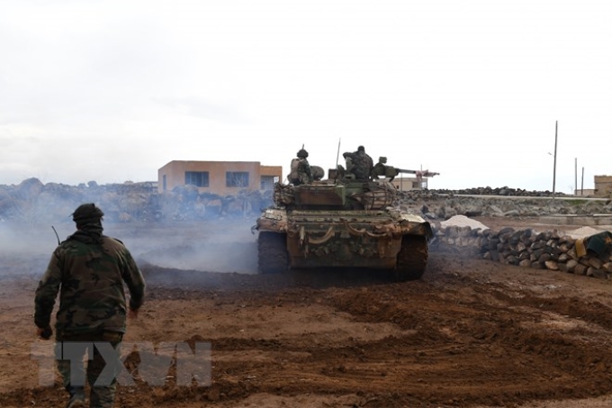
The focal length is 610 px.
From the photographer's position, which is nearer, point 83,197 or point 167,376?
point 167,376

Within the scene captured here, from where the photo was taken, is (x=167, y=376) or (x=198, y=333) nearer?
(x=167, y=376)

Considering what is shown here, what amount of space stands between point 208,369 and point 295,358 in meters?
0.84

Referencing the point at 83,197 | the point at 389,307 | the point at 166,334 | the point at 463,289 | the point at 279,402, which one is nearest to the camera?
the point at 279,402

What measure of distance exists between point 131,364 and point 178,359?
1.34 feet

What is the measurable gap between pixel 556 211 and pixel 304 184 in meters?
18.3

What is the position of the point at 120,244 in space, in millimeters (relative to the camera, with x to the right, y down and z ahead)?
(-1244, 271, 4078)

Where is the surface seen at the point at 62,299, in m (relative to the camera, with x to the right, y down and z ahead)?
(-1.53, 0.60, 3.84)

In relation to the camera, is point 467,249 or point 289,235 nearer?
point 289,235

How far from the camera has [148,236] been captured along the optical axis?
18734 millimetres

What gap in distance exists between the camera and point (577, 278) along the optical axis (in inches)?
407

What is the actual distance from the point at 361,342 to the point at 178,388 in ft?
6.92

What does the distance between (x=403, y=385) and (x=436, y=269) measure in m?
6.72

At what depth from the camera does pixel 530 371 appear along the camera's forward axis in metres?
5.24

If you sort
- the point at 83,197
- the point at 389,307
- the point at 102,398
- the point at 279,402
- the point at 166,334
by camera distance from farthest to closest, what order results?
the point at 83,197 → the point at 389,307 → the point at 166,334 → the point at 279,402 → the point at 102,398

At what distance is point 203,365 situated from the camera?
530 centimetres

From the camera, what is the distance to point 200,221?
25.5 metres

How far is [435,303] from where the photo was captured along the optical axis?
8.07 meters

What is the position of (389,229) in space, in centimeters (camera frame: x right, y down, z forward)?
(130, 39, 951)

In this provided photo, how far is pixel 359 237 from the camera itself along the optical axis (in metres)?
9.54

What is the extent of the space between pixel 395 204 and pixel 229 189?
25.5m

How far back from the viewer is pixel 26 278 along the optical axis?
33.9 ft

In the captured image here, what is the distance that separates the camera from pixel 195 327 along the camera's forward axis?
263 inches
